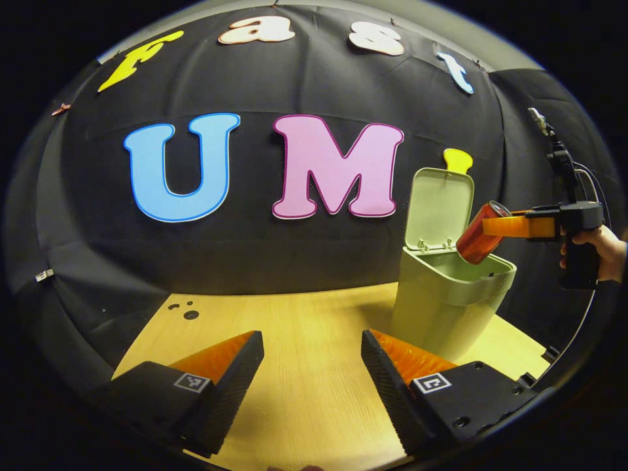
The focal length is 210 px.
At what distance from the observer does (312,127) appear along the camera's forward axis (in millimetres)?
457

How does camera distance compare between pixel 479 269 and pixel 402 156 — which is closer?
pixel 479 269

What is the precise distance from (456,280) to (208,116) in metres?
0.631

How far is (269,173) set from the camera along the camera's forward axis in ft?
1.593

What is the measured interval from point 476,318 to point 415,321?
0.419ft

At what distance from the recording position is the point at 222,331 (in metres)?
0.478

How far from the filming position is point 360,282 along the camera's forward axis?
683 millimetres

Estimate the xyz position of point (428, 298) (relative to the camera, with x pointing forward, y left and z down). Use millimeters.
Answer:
(308, -198, 122)

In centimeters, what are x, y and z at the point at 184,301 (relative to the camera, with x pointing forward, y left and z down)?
(59.4, 44.9, 25.9)

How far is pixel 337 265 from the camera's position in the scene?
2.104 ft

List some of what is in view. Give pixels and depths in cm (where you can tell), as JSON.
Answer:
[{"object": "table", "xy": [296, 327], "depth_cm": 51.6}, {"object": "raised lid", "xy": [439, 205], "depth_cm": 41.3}, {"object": "bin", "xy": [445, 307], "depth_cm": 26.4}, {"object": "can", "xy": [481, 233]}]

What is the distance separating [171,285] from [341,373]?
0.607 m

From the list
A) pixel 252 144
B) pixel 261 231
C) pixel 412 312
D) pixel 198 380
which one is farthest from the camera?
pixel 261 231

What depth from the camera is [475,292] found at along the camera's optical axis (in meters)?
0.239

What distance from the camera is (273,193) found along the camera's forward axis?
1.672ft

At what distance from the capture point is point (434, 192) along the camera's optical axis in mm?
399

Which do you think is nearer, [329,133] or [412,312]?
[412,312]

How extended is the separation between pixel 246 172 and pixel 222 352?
463 millimetres
